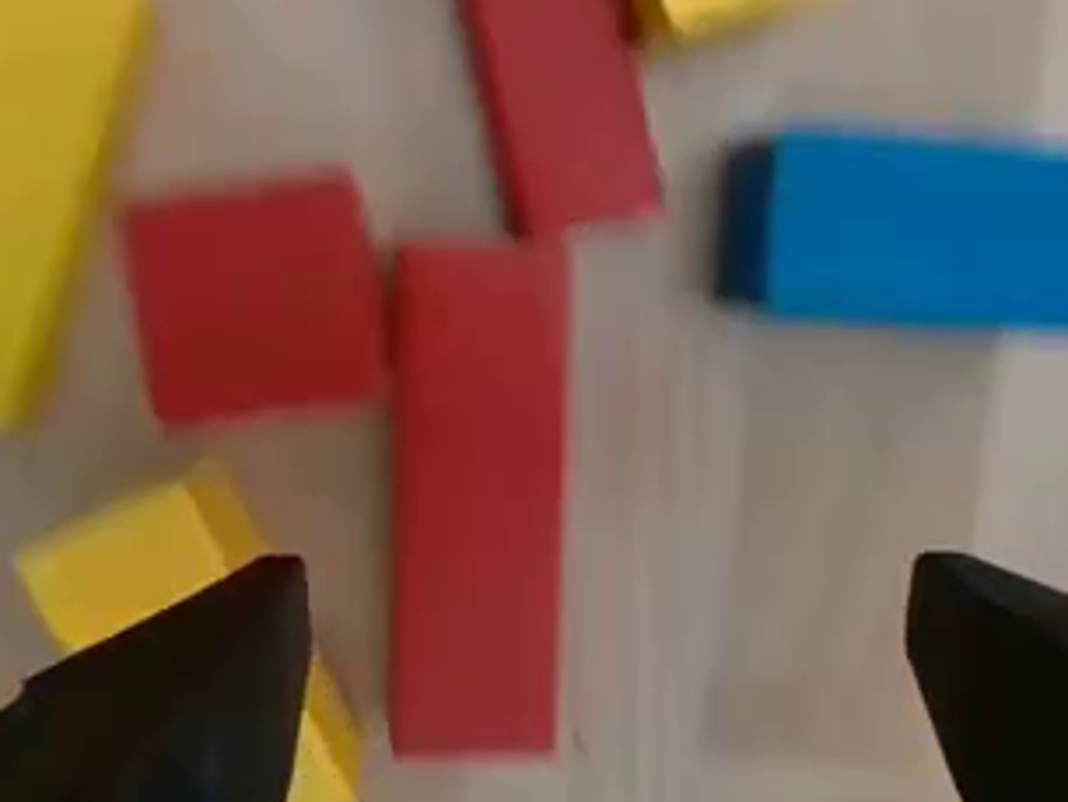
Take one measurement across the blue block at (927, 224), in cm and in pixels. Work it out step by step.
Physical size ≈ 2.9 cm
Endpoints: (923, 323), (932, 138)
Apparent size = √((932 - 923)² + (323 - 138)²) = 185 px
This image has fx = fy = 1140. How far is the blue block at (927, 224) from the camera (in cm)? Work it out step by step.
Depth = focal length · physical size / apparent size = 1140 · 2.9 / 185 = 17.9 cm
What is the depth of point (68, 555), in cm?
17.2
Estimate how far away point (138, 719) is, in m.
0.07
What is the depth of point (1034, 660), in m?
0.09
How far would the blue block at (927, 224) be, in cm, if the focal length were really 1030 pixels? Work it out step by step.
Depth = focal length · physical size / apparent size = 1030 · 2.9 / 185 = 16.1 cm
